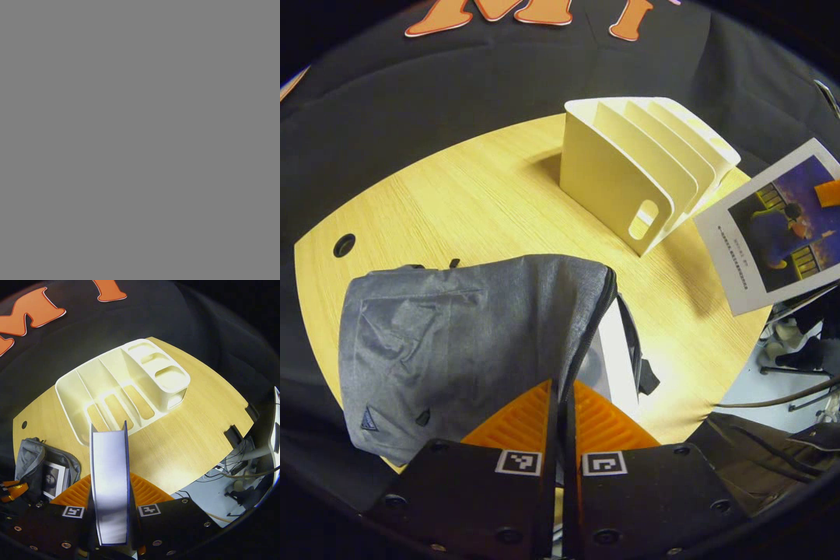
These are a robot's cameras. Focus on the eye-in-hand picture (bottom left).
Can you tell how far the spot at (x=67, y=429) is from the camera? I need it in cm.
About 43.1 cm from the camera.
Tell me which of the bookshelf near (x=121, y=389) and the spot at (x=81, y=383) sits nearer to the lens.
Pretty sure it's the spot at (x=81, y=383).
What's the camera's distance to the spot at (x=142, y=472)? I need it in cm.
It's 34.8 cm away.
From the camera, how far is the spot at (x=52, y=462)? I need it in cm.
I'd estimate 34.7 cm.
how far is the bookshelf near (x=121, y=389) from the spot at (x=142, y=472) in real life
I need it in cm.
approx 33.6 cm
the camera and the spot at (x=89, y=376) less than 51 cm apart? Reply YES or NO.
YES
